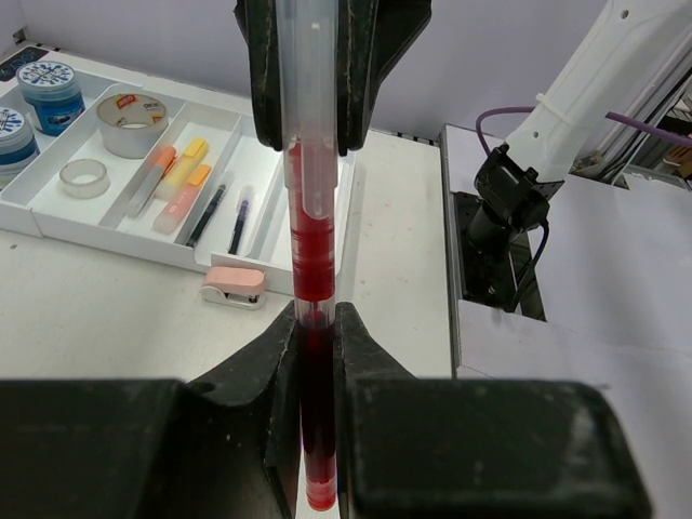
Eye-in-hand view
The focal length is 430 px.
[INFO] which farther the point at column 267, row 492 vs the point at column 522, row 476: The point at column 267, row 492
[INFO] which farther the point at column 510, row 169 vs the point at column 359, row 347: The point at column 510, row 169
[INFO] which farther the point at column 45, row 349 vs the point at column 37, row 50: The point at column 37, row 50
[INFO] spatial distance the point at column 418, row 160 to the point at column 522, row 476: 699 mm
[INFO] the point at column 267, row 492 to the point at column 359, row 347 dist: 38 mm
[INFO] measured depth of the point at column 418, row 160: 694 mm
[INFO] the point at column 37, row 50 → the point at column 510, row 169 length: 757 mm
